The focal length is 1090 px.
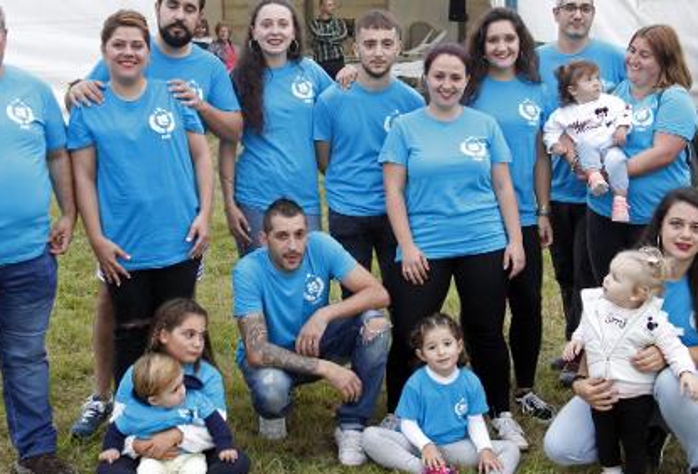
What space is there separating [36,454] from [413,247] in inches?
62.4

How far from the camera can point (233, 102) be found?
4371mm

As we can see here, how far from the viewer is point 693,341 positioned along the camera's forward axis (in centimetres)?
390

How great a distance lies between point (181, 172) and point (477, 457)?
5.00 feet

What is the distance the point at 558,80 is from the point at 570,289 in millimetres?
1093

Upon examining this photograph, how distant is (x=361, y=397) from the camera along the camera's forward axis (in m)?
4.30

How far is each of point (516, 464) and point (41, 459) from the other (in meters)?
1.73

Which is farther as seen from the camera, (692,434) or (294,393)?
(294,393)

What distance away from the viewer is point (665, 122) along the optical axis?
14.2 feet

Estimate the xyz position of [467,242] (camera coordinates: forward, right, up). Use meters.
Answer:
(4.23, 0.46, -0.02)

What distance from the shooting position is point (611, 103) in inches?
177

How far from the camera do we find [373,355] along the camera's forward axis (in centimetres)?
427

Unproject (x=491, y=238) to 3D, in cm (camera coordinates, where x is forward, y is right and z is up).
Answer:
(426, 56, -1)

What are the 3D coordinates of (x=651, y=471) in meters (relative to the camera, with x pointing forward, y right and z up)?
(4.02, 1.11, -0.86)

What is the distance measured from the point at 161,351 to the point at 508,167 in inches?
60.3

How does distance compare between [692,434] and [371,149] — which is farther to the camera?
[371,149]

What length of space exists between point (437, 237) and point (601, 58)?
1308 millimetres

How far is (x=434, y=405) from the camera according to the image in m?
4.01

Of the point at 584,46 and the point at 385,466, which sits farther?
the point at 584,46

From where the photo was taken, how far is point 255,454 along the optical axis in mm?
4269

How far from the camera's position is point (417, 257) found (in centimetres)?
419
